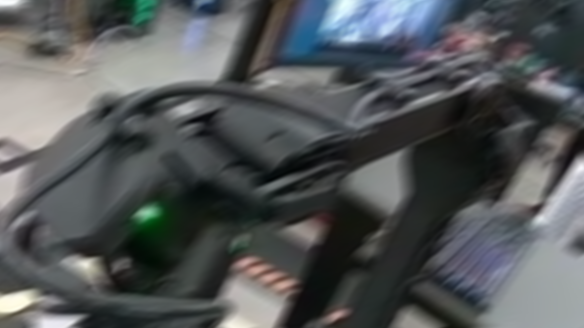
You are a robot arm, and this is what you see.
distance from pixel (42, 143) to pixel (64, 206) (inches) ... 114.4
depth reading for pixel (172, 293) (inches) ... 12.1
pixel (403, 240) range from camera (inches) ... 23.4
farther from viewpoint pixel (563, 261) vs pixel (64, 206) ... pixel (563, 261)
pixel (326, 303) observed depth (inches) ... 46.2
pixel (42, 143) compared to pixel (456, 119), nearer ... pixel (456, 119)
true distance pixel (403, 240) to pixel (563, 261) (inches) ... 36.8
